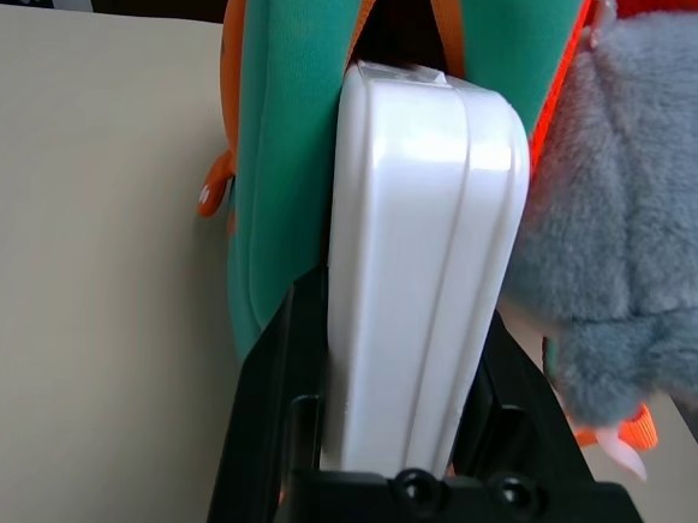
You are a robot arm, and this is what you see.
Operator: Depth of the pencil case at (x=418, y=262) from the viewer? Measure in inches. Answer in a sentence.
Robot: The pencil case at (x=418, y=262) is at a depth of 3.1 inches.
Operator: Depth of the spot at (x=574, y=205) from the viewer? Measure in inches. Answer in a sentence.
Robot: The spot at (x=574, y=205) is at a depth of 4.0 inches.
Operator: Depth of the spot at (x=302, y=149) from the viewer? Measure in inches. Answer in a sentence.
Robot: The spot at (x=302, y=149) is at a depth of 4.1 inches.
